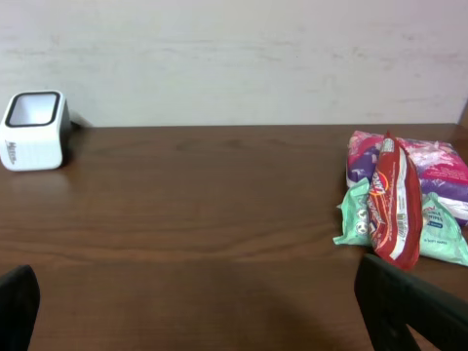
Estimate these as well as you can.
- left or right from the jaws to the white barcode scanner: left
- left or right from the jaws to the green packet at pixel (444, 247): right
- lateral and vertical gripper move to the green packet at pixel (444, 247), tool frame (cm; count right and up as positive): 24.7, -12.0
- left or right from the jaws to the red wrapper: right
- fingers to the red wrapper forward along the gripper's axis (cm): 19.7
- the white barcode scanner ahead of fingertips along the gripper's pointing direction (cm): 36.0
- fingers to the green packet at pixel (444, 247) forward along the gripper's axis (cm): 17.8
